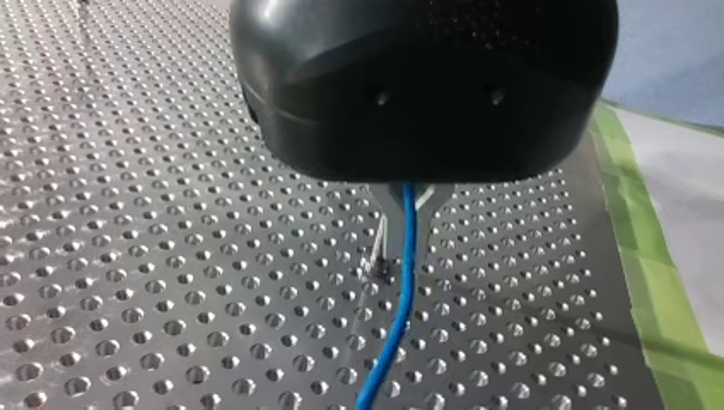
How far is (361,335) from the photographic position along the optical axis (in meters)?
0.252

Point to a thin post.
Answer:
(381, 251)

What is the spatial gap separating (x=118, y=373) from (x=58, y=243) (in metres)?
0.091

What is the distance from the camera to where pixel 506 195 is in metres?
0.396

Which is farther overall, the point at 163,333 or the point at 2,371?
the point at 163,333

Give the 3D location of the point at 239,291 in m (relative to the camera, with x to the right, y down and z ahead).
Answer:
(-0.064, 0.035, 0.261)

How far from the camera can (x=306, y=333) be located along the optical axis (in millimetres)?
247

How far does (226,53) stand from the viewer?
51.6 centimetres

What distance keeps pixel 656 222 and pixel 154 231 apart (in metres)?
0.366

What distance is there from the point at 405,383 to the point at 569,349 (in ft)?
0.320

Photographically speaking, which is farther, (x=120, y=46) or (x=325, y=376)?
(x=120, y=46)

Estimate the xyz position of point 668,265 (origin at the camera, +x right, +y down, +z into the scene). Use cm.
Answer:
(20.9, 3.1, 36.2)

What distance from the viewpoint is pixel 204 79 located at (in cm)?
45.5

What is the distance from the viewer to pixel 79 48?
1.502ft

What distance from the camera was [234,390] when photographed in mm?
216

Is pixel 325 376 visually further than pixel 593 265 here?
No

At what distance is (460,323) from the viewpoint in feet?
0.898

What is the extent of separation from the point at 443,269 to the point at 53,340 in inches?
7.82
